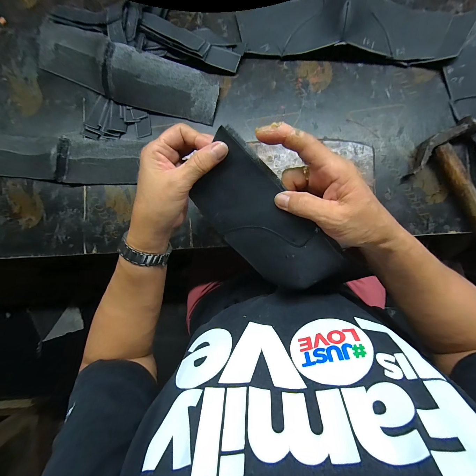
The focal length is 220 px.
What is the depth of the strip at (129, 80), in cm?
34.4
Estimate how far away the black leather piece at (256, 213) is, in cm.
23.0
